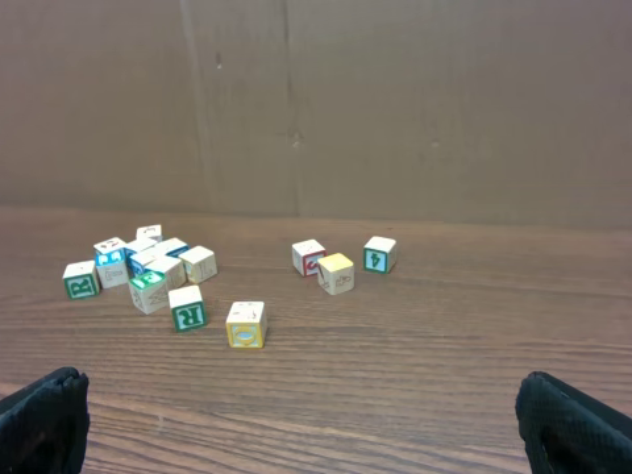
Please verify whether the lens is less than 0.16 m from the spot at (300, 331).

No

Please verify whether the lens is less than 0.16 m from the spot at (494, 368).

No

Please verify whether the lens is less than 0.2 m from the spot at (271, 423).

No

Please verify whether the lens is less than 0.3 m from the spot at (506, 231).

No

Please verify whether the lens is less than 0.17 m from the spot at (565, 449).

Yes

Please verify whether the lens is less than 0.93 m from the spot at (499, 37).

Yes

